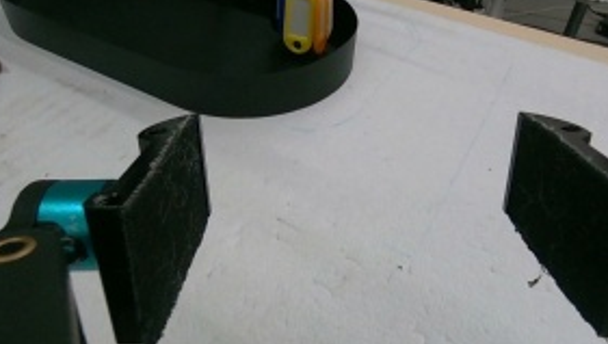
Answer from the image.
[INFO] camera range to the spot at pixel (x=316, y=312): 192 mm
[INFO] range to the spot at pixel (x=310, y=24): 308 mm
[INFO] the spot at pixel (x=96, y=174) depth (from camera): 249 mm
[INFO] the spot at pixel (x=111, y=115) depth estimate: 287 mm
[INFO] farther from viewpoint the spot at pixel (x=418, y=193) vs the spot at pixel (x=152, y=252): the spot at pixel (x=418, y=193)
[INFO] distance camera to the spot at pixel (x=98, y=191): 80 mm
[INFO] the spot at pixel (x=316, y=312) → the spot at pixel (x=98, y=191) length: 131 mm
